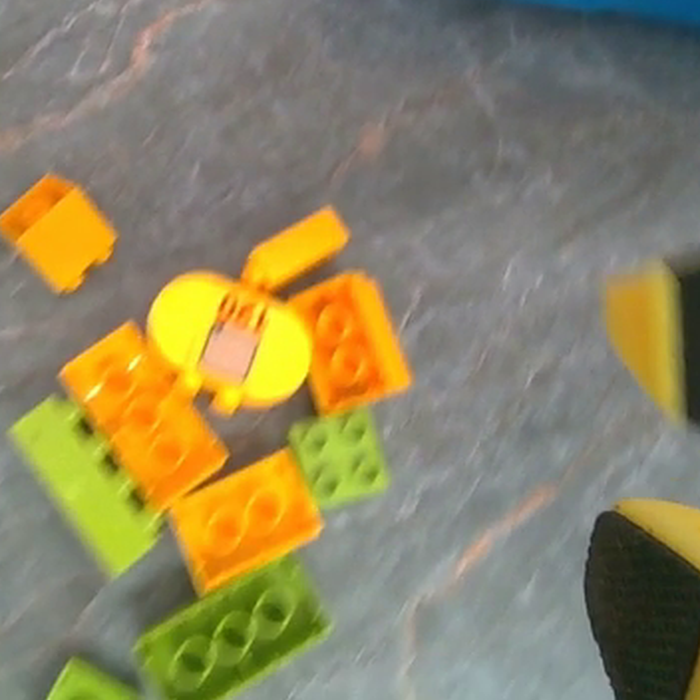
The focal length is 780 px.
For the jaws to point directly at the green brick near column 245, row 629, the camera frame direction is down.
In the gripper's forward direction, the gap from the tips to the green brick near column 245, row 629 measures 12 centimeters.
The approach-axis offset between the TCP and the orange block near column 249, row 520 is 14 centimeters.
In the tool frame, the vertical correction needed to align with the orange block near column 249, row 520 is 14 centimeters down.
